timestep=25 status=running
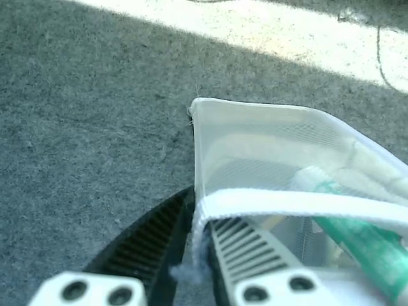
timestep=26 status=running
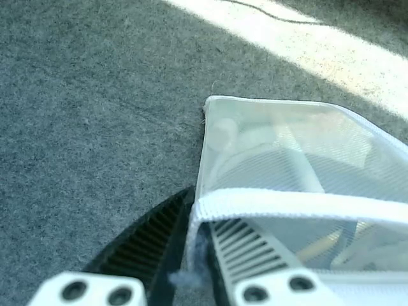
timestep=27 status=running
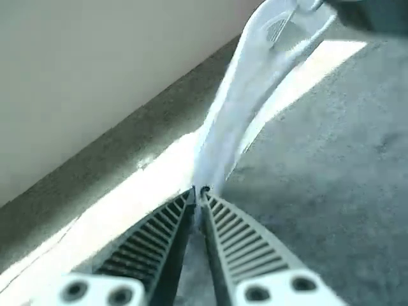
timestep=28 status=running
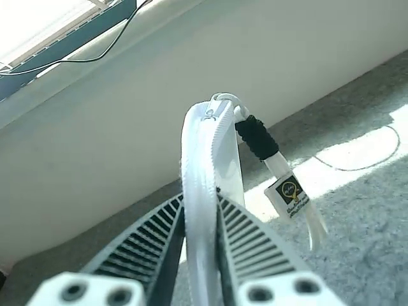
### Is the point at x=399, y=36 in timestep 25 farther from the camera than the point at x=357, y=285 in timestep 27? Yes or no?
yes

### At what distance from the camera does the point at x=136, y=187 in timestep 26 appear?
around 282mm

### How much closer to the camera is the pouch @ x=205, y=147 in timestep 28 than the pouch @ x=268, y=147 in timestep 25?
153mm

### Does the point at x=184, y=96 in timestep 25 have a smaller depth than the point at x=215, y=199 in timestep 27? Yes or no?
no

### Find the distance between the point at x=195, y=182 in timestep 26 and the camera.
around 283mm

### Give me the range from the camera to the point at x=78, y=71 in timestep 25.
around 296mm

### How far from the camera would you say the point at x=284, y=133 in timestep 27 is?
around 329mm

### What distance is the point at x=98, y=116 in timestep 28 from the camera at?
around 470mm

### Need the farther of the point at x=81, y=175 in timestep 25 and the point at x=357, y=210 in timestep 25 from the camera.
the point at x=81, y=175 in timestep 25

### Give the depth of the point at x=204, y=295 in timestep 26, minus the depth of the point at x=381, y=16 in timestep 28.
-193mm

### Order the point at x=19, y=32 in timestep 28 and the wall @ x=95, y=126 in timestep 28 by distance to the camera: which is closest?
the wall @ x=95, y=126 in timestep 28

